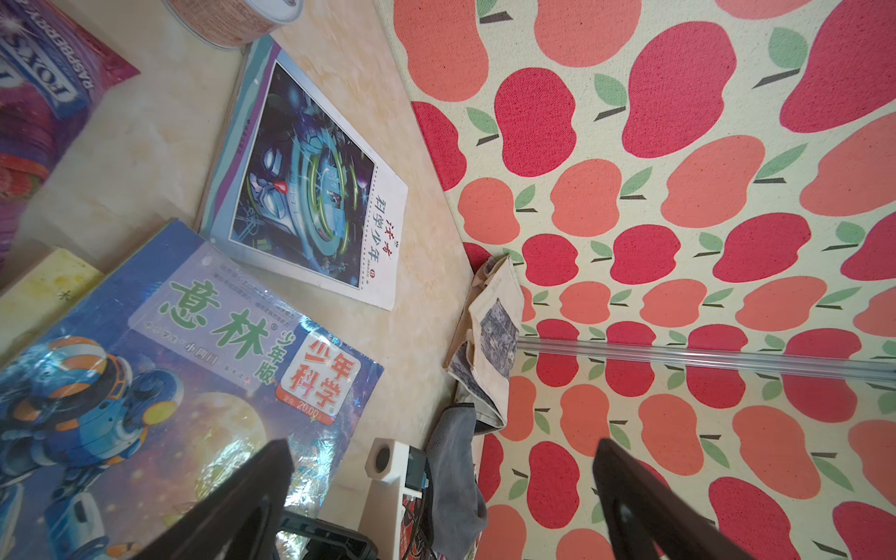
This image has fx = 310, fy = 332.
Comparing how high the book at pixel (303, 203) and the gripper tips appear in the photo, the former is higher.
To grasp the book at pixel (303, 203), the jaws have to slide left.
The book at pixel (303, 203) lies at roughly 310mm from the camera.
